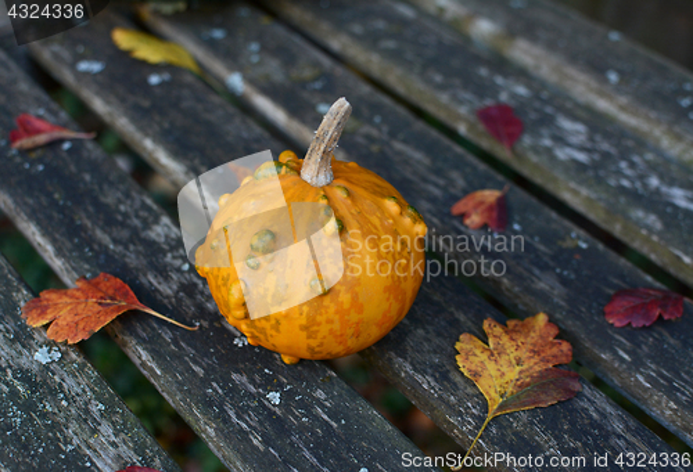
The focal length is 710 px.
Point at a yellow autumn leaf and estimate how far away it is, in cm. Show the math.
Position in the image: (517, 366)
Endpoints: (458, 364), (578, 375)
Size in pixels = √((578 − 458)² + (375 − 364)²) = 121 px
Physical size ≈ 5.2 cm
Depth = focal length × physical size / size in pixels = 710 × 5.2 / 121 = 30.5 cm
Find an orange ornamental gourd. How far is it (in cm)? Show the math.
Position in the image: (359, 240)
Endpoints: (276, 350), (348, 104)
Size in pixels = √((348 − 276)² + (350 − 104)²) = 256 px
Physical size ≈ 10.3 cm
Depth = focal length × physical size / size in pixels = 710 × 10.3 / 256 = 28.6 cm
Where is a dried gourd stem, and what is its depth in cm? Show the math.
Position in the image: (325, 144)
Endpoints: (311, 184), (343, 97)
Size in pixels = √((343 − 311)² + (184 − 97)²) = 93 px
Physical size ≈ 3.7 cm
Depth = focal length × physical size / size in pixels = 710 × 3.7 / 93 = 28.2 cm
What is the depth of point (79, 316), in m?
0.303
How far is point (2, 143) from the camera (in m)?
0.381
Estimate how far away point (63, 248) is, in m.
0.338
